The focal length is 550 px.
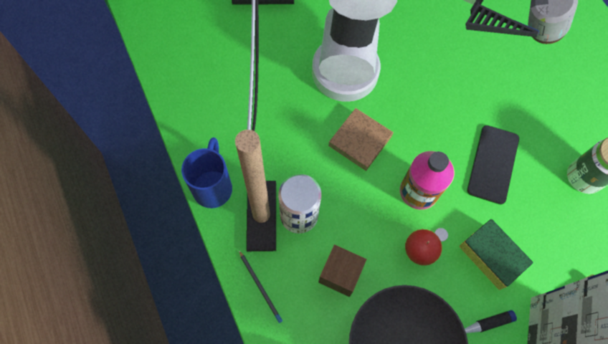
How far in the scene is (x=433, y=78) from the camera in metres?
1.060

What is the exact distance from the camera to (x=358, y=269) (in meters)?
0.867

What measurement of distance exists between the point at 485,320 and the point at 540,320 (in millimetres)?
82

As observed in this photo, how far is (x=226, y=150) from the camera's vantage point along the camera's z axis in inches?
39.30

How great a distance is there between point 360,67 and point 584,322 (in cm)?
51.3

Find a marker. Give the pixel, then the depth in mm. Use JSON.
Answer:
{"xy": [492, 322], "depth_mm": 879}

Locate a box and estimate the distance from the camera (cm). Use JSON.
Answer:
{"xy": [361, 139], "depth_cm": 98.7}

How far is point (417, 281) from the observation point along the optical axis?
36.17 inches

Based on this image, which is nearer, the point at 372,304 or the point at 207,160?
the point at 372,304

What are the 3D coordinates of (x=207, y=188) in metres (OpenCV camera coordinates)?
(-0.152, 0.025, 0.865)

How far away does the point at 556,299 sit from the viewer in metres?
0.817

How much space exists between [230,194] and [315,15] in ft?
1.359

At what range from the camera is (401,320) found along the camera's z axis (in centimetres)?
89.0

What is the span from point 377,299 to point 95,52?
154.6 cm

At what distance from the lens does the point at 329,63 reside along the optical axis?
3.082ft

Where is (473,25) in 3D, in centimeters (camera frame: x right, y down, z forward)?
(26.5, -22.9, 85.7)

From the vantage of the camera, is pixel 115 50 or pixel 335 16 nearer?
pixel 335 16

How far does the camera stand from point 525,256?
35.29 inches

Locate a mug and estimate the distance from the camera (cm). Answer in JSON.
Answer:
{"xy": [206, 174], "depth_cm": 97.6}

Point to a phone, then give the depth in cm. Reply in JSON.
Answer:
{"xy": [493, 165], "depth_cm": 98.8}

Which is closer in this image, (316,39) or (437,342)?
(437,342)
